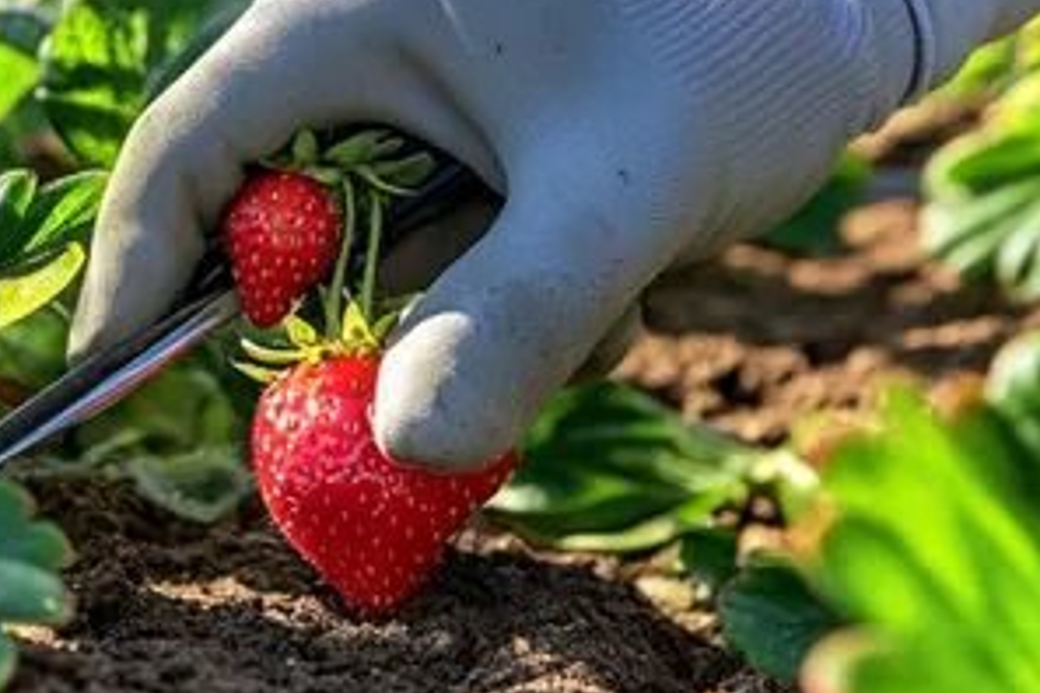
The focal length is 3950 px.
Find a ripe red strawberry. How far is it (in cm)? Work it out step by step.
Pixel: (355, 484)
Endpoints: (274, 383), (428, 575)
Apparent span = sqrt((428 - 274)^2 + (575 - 383)^2) = 246 px
Real span: about 3.9 cm
Depth = focal length * real span / apparent span = 3950 * 3.9 / 246 = 62.6 cm
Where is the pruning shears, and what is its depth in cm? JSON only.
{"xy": [194, 330], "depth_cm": 62.6}
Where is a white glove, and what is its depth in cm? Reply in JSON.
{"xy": [639, 64], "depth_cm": 64.9}
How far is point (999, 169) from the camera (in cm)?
88.7
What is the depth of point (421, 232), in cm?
65.5
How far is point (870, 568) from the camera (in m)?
0.469
